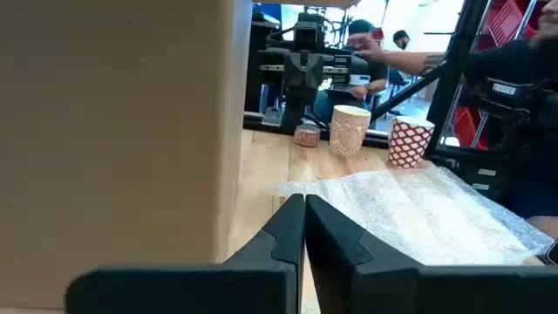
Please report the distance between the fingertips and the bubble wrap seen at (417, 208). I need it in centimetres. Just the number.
42.9
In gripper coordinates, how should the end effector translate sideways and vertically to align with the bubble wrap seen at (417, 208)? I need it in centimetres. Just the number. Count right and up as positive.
(21.8, -18.1)
